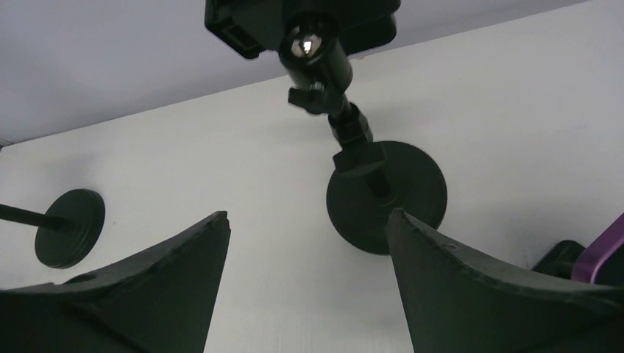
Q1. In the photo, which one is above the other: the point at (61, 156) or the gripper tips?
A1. The point at (61, 156) appears above the gripper tips in the photo.

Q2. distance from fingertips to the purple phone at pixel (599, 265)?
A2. Estimated at 109 mm.

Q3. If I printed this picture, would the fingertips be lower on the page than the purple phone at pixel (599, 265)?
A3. No.

